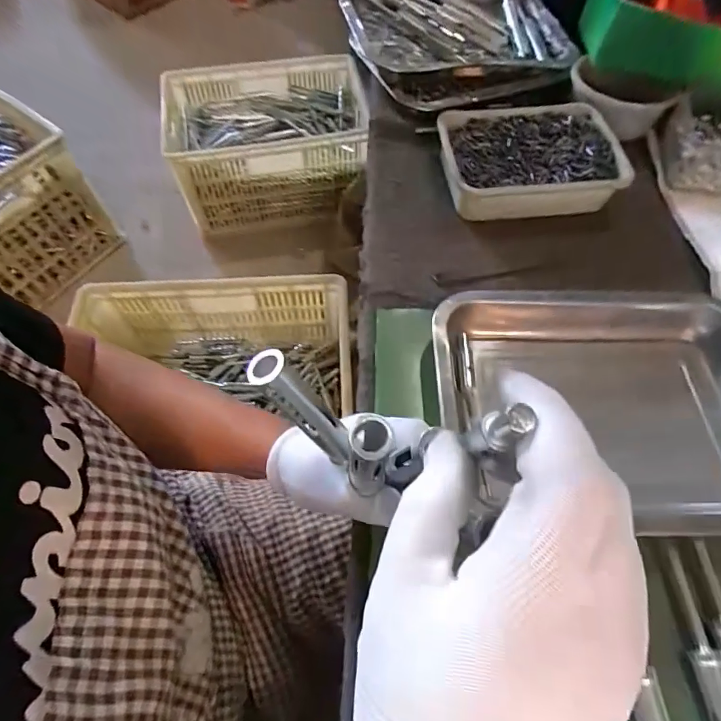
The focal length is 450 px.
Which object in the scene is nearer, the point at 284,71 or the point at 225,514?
the point at 225,514

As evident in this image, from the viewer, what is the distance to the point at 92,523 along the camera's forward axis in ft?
0.702

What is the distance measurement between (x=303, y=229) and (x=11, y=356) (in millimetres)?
937

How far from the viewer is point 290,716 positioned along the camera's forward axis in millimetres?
422

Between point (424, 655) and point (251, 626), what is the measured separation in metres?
0.338

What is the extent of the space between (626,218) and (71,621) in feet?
1.767

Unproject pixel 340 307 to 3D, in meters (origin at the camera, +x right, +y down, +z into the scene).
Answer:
(-0.037, -0.100, 0.849)

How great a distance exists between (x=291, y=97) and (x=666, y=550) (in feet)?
3.669

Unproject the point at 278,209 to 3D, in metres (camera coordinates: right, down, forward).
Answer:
(-0.196, -0.363, 1.091)

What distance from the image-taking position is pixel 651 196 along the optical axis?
0.453 meters

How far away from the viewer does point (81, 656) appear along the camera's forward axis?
187mm

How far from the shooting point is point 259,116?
3.458 feet

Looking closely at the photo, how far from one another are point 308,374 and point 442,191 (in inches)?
20.40

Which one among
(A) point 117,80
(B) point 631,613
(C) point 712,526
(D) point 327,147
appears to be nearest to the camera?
(B) point 631,613

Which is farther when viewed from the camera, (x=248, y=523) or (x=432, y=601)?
(x=248, y=523)

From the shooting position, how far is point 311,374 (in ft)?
3.043

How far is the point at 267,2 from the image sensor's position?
1357 millimetres

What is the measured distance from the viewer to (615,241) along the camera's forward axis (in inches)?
17.93

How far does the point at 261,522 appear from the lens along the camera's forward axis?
17.48 inches

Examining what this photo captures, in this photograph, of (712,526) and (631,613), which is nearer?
(631,613)

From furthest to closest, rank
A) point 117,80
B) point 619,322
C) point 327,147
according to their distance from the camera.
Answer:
1. point 117,80
2. point 327,147
3. point 619,322

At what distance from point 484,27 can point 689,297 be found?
1.356 feet

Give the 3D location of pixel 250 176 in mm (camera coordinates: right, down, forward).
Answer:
(-251, -418, 1031)
